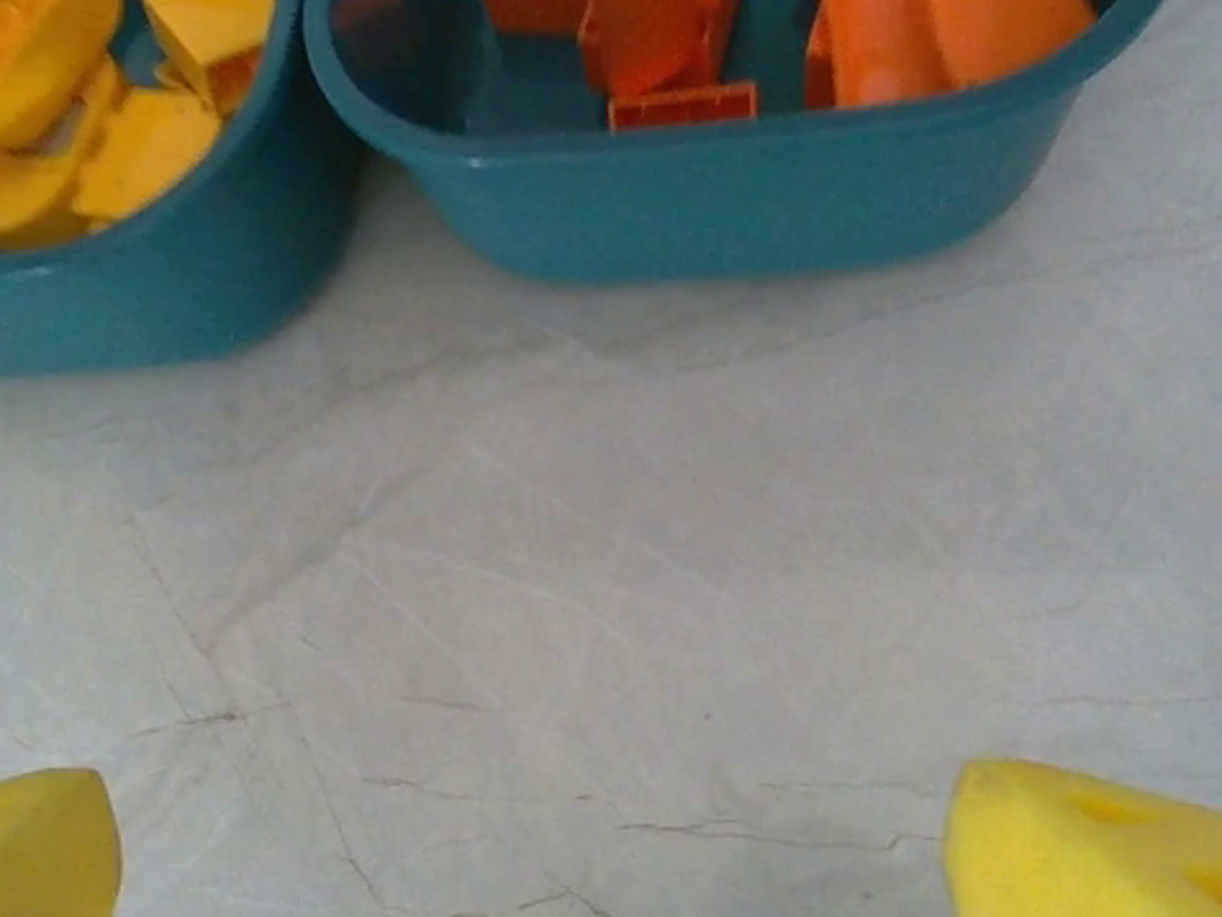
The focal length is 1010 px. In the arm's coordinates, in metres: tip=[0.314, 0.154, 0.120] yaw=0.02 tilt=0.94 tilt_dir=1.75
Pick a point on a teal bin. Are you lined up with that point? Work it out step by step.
Teal bin: pixel (491, 119)
Spot straight below the gripper: (656, 877)
Offset right in the picture ≈ -0.030 m
Offset up in the picture ≈ 0.186 m
Picture right, in the arm's axes = (cos(yaw), sin(yaw)) = (cos(0.02), sin(0.02)) = (1.000, 0.020)
Picture up, in the arm's axes = (-sin(yaw), cos(yaw)) = (-0.020, 1.000)
Move = offset right × picture right + offset up × picture up = -0.030 × (1.000, 0.020) + 0.186 × (-0.020, 1.000) = (-0.034, 0.185) m
Target = tip + move = (0.314, 0.154) + (-0.034, 0.185) = (0.280, 0.339) m
Distance to move = √((-0.034)² + 0.185²) = 0.188 m
Lined up (within 0.02 m)? 0.188 ≥ 0.02, so no
